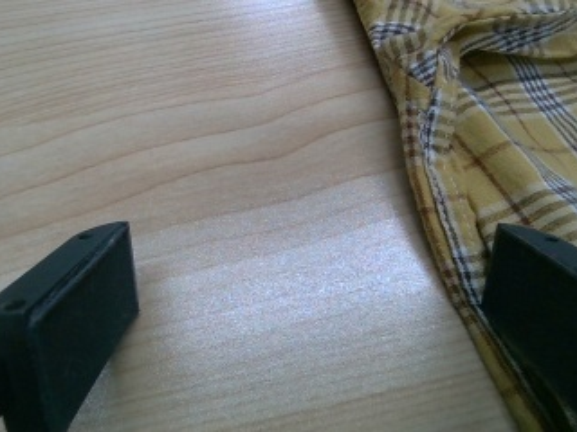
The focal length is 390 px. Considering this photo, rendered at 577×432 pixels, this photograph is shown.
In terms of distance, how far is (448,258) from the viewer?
0.347 ft

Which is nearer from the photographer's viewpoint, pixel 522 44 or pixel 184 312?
pixel 184 312

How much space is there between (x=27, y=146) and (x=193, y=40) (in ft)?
0.226

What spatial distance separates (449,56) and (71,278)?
0.386ft

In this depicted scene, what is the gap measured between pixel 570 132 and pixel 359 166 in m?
0.071

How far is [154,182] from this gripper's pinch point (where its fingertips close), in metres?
0.049

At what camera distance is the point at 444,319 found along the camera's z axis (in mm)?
101

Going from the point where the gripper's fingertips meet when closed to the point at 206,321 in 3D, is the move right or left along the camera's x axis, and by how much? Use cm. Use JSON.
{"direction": "left", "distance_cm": 2.7}

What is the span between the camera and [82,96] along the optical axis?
0.130 meters

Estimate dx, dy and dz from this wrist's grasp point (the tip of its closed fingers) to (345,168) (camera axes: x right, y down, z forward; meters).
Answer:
(0.011, -0.022, 0.007)

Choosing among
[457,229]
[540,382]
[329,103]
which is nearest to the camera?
[540,382]

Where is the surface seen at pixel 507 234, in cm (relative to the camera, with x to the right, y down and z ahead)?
(4.5, 0.4, 8.1)

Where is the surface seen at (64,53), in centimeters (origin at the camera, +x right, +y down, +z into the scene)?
(-8.3, -6.0, 14.0)

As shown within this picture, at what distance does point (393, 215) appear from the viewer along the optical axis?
0.374ft

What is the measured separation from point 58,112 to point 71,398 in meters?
0.098

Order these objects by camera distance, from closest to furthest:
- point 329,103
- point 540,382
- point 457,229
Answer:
point 540,382, point 457,229, point 329,103

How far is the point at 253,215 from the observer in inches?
4.40

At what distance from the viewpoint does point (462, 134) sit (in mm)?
118

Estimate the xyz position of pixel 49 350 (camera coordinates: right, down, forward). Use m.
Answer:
(-0.037, 0.021, 0.059)

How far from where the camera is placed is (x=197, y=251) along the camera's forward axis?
10.6 cm

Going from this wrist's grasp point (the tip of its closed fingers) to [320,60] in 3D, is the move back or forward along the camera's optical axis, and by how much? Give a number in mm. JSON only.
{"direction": "forward", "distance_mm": 29}

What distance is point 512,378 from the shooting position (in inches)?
3.67

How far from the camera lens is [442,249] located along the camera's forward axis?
107 millimetres

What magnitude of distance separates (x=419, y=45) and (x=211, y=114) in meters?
0.069

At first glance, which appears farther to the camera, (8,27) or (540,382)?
(8,27)

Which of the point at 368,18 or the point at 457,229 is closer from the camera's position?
the point at 457,229

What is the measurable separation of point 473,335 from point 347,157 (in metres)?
0.061
